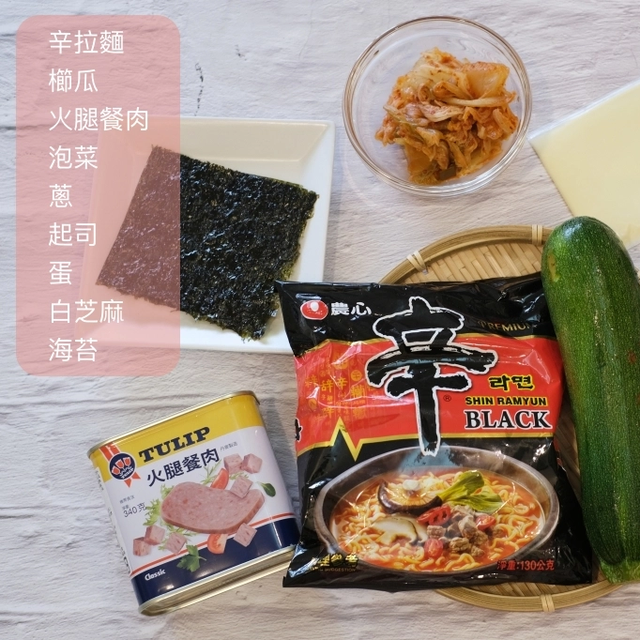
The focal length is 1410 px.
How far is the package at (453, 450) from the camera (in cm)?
74.9
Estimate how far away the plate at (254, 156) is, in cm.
83.6
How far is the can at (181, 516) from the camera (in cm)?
75.0
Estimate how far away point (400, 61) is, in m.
0.782
